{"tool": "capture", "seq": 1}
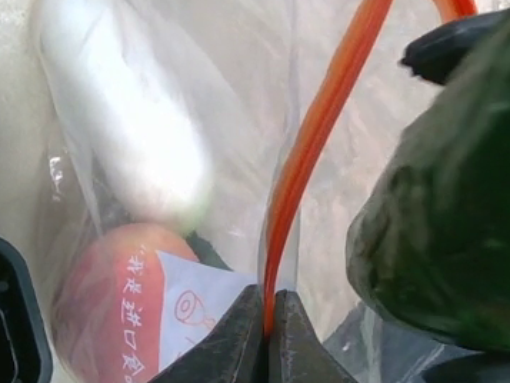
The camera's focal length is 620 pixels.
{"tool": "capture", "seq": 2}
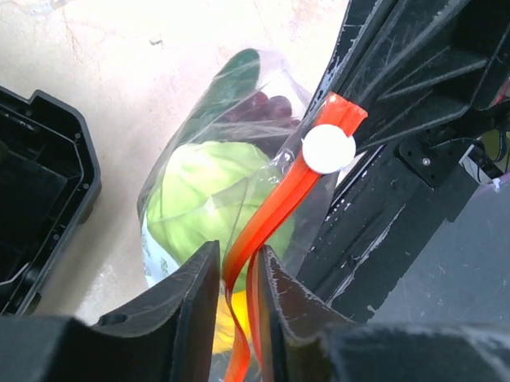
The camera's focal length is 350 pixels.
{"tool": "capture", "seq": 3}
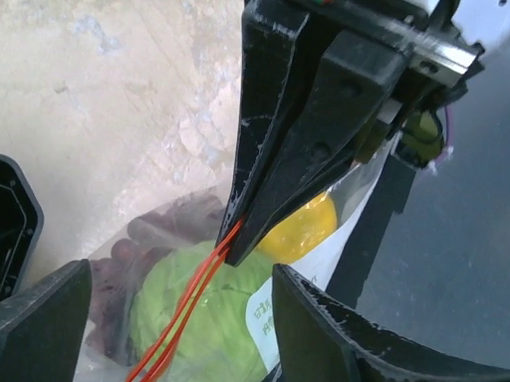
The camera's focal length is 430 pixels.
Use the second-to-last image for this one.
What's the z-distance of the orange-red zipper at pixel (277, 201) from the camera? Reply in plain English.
Looks like 12.3 cm.

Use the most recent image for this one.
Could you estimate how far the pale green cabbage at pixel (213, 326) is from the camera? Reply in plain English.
22.4 cm from the camera.

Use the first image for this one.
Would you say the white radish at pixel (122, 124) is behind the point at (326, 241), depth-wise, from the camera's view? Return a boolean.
False

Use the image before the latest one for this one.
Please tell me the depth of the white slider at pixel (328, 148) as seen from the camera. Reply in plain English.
About 11.2 cm.

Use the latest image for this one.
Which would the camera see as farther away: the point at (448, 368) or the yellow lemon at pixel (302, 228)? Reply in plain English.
I'd go with the yellow lemon at pixel (302, 228).

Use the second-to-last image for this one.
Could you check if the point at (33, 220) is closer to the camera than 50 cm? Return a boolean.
True

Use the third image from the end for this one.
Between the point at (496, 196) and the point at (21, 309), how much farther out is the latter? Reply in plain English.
The point at (21, 309) sits 15.7 cm further back.

